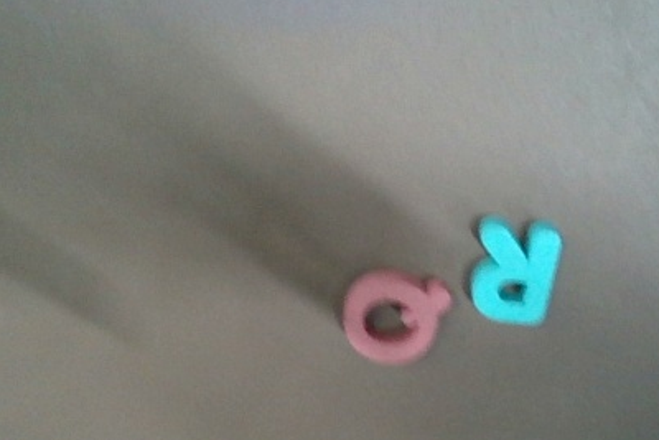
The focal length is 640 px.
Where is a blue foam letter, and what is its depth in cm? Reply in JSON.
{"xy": [511, 282], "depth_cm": 21.8}
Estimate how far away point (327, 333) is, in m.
0.232
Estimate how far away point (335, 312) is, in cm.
22.8
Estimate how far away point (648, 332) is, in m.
0.226
